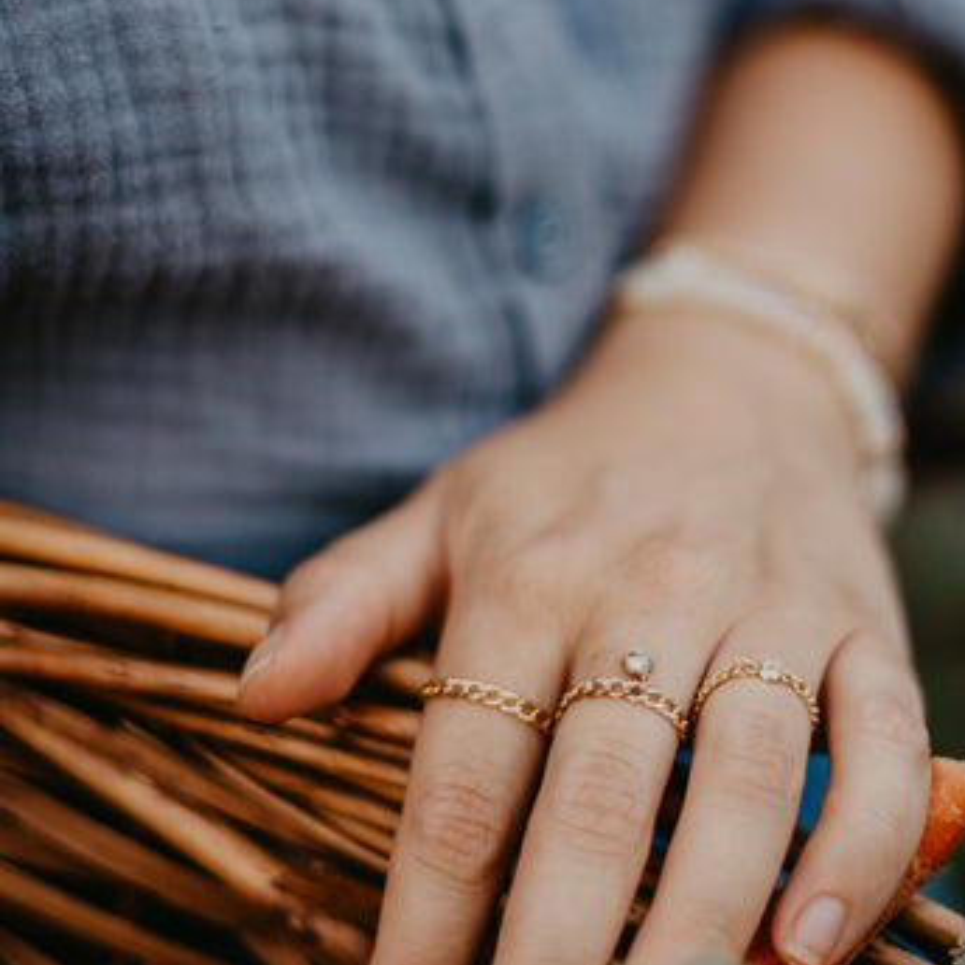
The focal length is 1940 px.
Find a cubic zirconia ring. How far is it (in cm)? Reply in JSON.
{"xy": [626, 691], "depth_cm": 30.2}
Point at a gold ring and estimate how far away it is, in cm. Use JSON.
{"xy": [758, 674], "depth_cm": 30.7}
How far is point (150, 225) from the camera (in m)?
0.342
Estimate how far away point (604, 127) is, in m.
0.446
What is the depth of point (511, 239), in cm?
41.5
